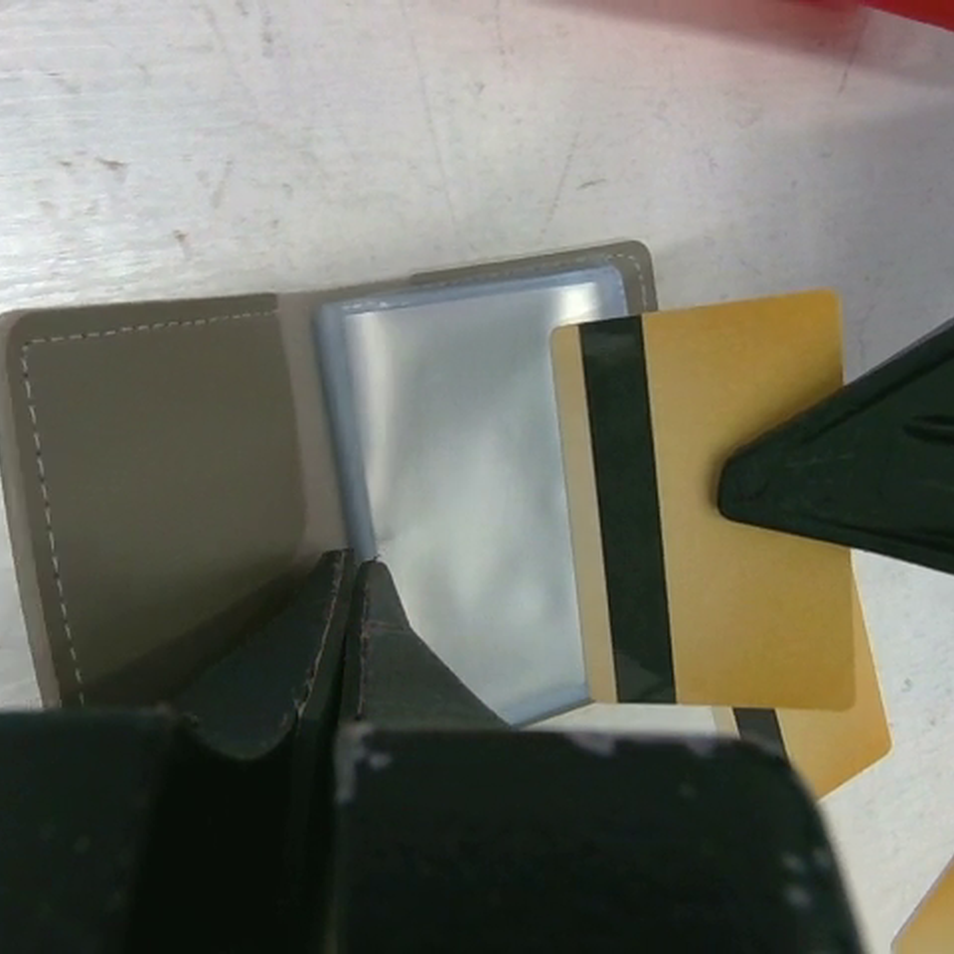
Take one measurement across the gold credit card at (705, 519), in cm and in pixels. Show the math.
True size ≈ 8.4 cm
Opposite edges: (695, 308), (714, 705)
Size in pixels = √((714 − 695)² + (705 − 308)²) = 397 px
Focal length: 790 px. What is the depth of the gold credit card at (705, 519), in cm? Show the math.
Distance = focal length × true size / size in pixels = 790 × 8.4 / 397 = 16.7 cm
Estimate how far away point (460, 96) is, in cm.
16.0
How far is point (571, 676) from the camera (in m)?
0.176
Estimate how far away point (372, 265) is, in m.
0.159
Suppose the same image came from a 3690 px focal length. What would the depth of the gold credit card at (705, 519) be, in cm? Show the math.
Distance = focal length × true size / size in pixels = 3690 × 8.4 / 397 = 78.1 cm
